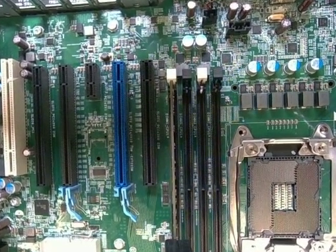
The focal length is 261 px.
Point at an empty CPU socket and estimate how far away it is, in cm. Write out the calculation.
Pixel: (285, 194)
Endpoints: (284, 156), (284, 236)
Apparent size = 236 - 156 = 80 px
Actual size ≈ 5.9 cm
Depth = focal length · actual size / apparent size = 261 · 5.9 / 80 = 19.2 cm
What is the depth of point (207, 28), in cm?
18.9
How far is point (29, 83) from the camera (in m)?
0.20
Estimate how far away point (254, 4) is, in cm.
18.5
